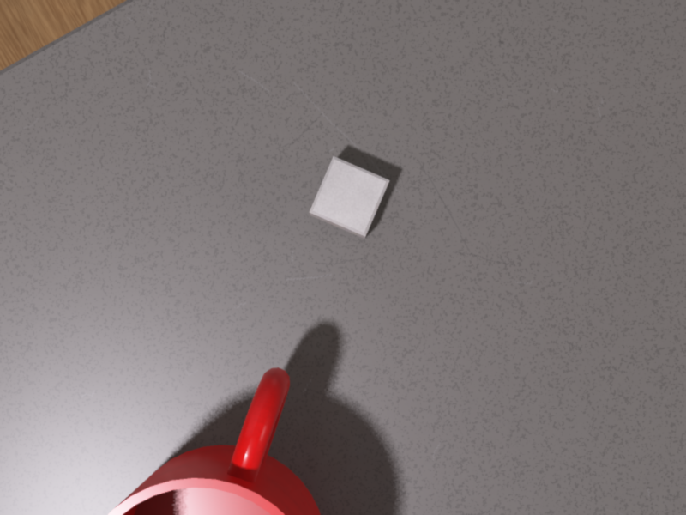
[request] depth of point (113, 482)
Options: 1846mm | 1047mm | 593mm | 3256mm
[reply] 593mm
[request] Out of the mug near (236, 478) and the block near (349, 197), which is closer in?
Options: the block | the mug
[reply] the mug
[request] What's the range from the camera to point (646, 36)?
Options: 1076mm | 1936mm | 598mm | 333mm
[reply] 598mm
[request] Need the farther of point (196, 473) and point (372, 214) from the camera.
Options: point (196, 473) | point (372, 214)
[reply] point (372, 214)
